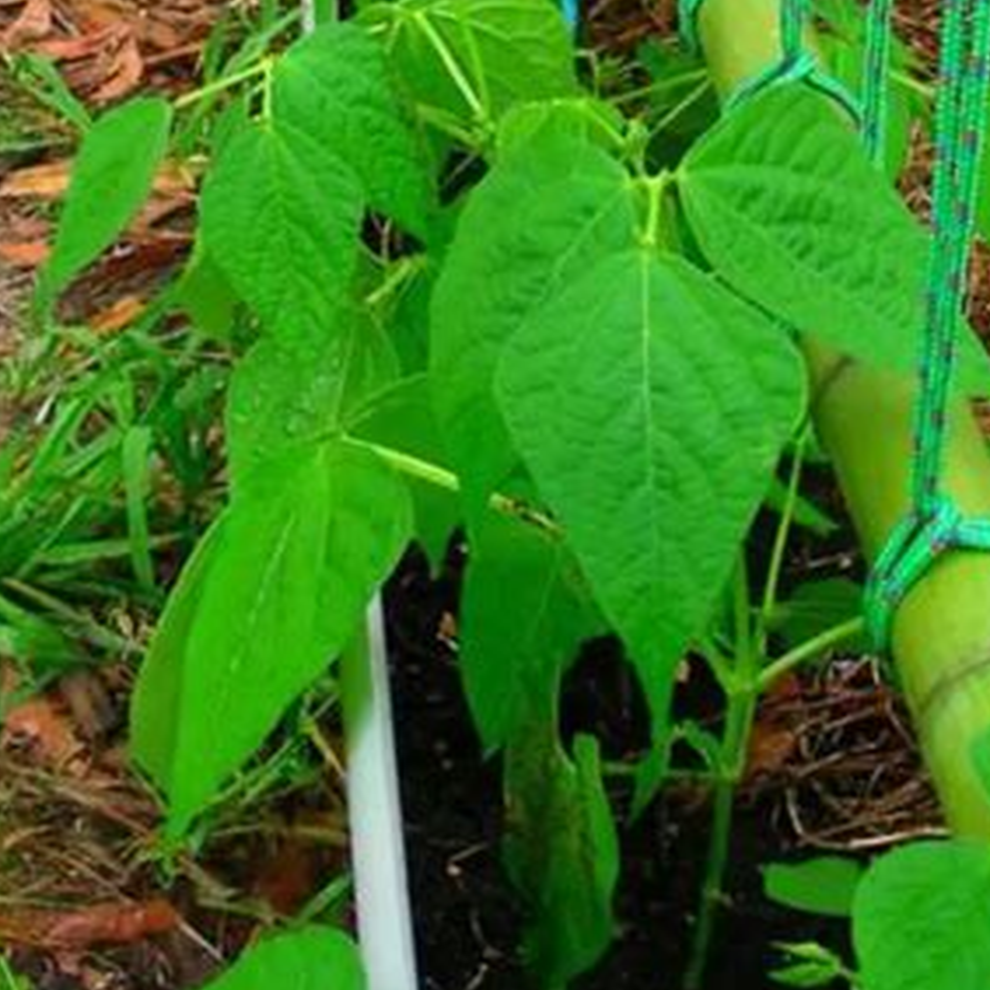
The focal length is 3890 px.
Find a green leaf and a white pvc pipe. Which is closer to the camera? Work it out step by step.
Green leaf: pixel (652, 435), depth ≈ 123.1 cm
White pvc pipe: pixel (383, 879), depth ≈ 158.0 cm
Compare the depths: 123.1 < 158.0
Answer: green leaf
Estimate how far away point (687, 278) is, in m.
1.292
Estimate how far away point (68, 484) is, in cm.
206.7
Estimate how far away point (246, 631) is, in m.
1.384
